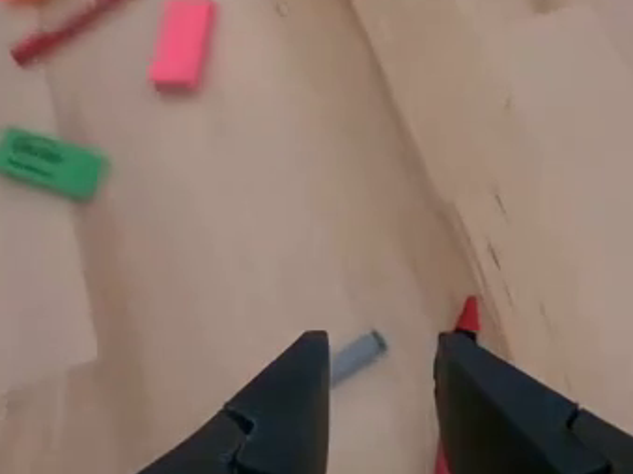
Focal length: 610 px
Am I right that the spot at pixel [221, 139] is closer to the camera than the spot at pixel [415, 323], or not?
no
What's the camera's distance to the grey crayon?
21.0 cm
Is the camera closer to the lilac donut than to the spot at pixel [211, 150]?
no lilac donut in this image
